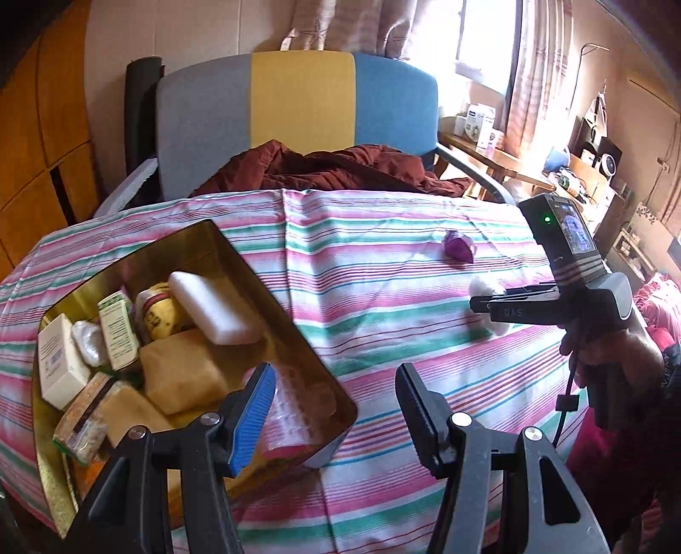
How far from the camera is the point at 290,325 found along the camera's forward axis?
19.1 cm

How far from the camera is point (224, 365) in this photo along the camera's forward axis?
8.47 inches

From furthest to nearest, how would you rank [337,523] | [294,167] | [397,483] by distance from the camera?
1. [294,167]
2. [397,483]
3. [337,523]

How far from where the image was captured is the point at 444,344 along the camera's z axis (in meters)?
0.247

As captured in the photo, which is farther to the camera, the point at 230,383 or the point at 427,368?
the point at 427,368

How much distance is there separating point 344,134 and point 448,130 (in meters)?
0.774

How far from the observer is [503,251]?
15.57 inches

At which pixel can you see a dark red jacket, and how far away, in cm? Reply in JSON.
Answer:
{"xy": [331, 168], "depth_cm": 55.2}

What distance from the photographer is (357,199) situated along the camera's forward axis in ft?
1.470

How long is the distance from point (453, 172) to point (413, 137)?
48.4 centimetres

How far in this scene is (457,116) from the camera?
108.6 centimetres

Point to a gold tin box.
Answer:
(297, 353)

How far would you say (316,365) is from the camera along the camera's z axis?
0.594 feet

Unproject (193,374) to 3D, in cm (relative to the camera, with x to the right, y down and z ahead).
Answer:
(-10.3, 5.6, 16.6)

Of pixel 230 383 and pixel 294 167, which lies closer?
pixel 230 383

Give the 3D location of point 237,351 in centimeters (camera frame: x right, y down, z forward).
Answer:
(-8.9, 4.9, 22.6)

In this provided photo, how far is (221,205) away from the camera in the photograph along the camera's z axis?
0.399m

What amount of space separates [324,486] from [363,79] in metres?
1.108

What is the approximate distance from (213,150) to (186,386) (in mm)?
913

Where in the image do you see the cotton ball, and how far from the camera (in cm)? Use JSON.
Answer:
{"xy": [485, 290], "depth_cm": 26.2}
